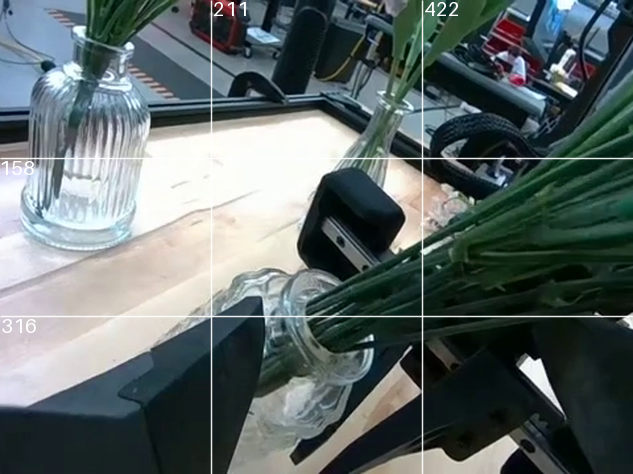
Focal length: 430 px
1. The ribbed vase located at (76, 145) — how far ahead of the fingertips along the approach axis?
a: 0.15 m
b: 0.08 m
a: 0.15 m
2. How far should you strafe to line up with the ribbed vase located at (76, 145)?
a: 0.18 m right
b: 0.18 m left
b: 0.18 m left
